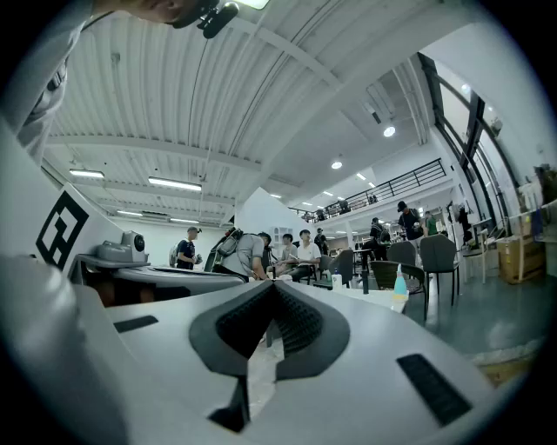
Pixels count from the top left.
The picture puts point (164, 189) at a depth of 3.02 m.
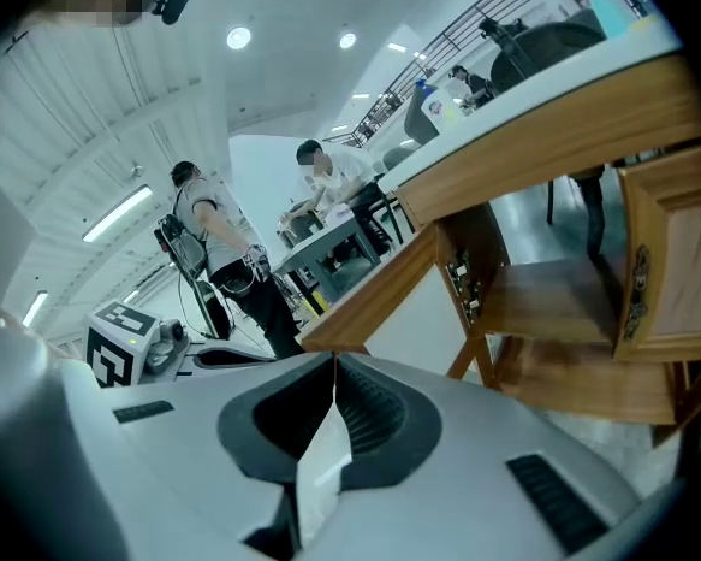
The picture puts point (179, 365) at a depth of 0.12 m.
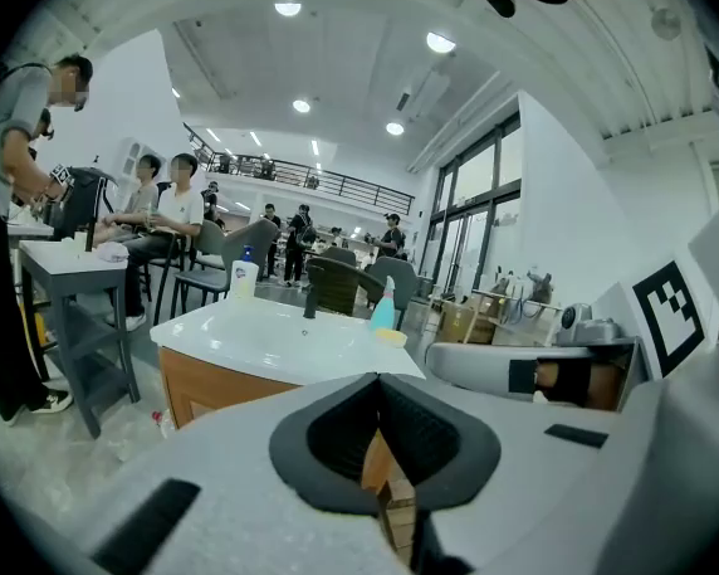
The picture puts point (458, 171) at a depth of 4.28 m.
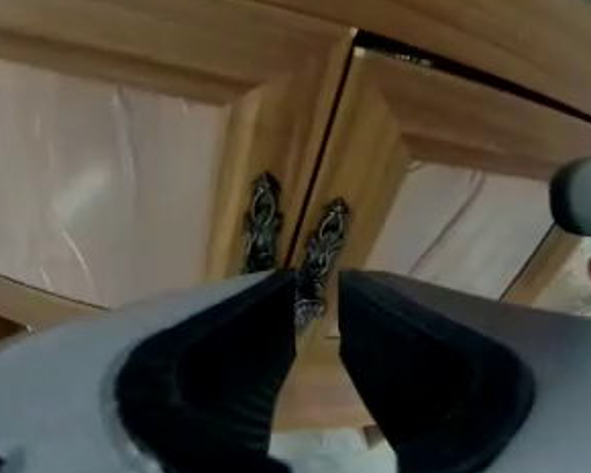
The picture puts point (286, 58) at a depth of 0.12 m.
